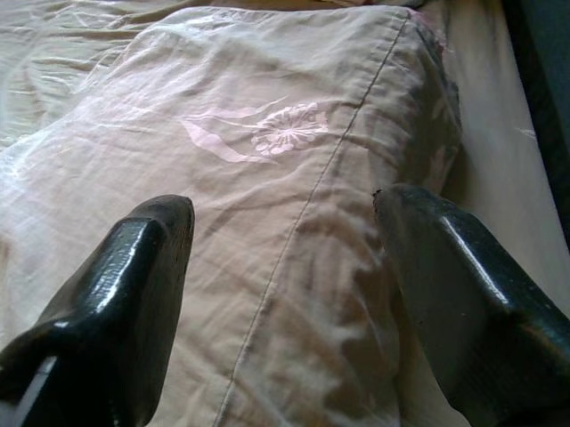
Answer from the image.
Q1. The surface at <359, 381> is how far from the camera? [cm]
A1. 20.8 cm

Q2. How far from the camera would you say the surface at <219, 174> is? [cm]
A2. 27.1 cm

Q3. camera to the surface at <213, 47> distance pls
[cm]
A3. 37.5 cm

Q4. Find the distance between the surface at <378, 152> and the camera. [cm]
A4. 26.6 cm

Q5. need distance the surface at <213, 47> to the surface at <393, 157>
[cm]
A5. 22.8 cm

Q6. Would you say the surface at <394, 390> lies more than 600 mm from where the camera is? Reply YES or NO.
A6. NO

